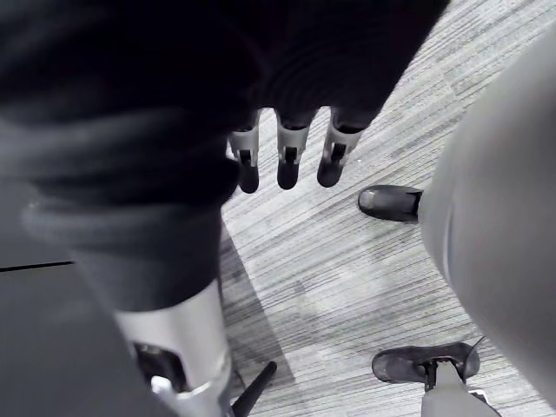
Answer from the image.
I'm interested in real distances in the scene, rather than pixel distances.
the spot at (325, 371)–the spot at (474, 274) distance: 57 cm
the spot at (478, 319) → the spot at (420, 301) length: 42 cm
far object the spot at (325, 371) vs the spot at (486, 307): The spot at (325, 371)
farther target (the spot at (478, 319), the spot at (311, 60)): The spot at (478, 319)
